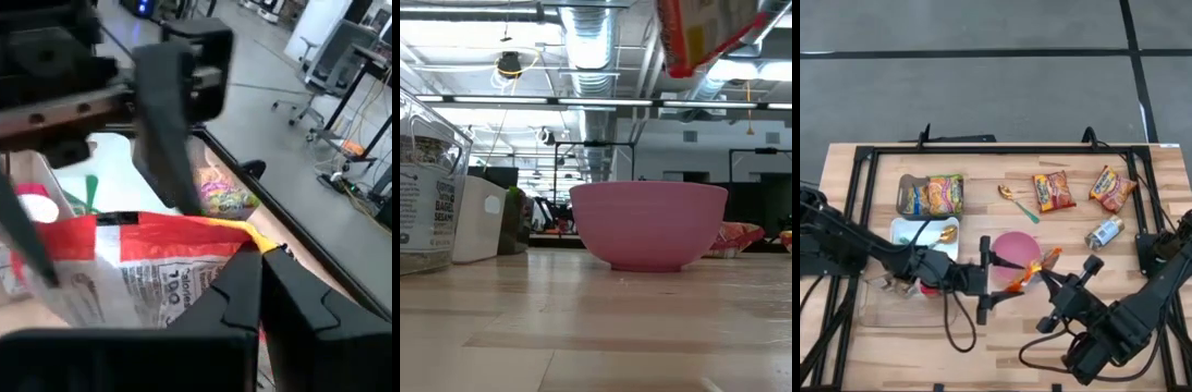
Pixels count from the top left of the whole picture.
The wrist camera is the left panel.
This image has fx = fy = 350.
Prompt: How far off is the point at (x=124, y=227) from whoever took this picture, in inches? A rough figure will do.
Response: Approx. 5 in.

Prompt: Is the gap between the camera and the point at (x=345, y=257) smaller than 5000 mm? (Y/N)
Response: Y.

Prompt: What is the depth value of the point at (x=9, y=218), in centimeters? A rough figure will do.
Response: Approx. 12 cm.

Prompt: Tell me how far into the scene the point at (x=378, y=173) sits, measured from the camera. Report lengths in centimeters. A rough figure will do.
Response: Approx. 341 cm.

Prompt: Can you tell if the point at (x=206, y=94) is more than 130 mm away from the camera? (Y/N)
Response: Y.

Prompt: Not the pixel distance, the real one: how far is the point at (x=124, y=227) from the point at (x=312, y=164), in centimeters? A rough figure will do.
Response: Approx. 335 cm.

